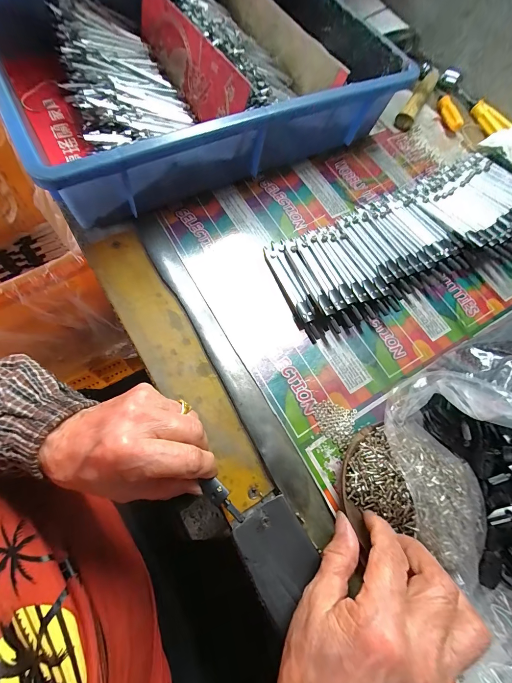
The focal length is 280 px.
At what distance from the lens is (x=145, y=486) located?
0.577 ft

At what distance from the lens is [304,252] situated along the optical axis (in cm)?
31.1

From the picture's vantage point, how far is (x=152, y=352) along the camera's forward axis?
0.817 feet

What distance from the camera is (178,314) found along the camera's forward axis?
26.6cm

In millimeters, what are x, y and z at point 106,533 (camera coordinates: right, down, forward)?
(-148, 189, 253)

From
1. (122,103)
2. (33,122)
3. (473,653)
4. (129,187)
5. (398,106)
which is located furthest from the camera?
(398,106)

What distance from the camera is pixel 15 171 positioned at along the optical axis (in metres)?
0.516

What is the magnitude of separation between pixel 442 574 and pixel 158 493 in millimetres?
181

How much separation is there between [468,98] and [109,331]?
0.732 metres

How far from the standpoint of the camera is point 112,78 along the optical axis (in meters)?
0.297

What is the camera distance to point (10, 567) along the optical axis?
165 mm

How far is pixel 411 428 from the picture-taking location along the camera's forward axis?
9.87 inches

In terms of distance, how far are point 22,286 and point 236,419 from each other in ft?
1.218

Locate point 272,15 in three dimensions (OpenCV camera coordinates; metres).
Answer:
(0.014, -0.376, 0.336)

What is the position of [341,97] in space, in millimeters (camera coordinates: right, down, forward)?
(85, -252, 308)

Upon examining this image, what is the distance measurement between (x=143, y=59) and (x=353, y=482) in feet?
1.676

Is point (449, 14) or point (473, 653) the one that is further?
point (449, 14)

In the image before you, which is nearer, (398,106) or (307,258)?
(307,258)

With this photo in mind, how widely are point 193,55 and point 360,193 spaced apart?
24.3cm

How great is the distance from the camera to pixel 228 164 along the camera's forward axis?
310 mm

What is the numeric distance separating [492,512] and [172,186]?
0.416 m

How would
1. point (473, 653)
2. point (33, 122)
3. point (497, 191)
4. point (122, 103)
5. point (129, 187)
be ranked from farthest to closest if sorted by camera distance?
point (497, 191), point (33, 122), point (122, 103), point (129, 187), point (473, 653)

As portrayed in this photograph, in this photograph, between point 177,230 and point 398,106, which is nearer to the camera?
point 177,230
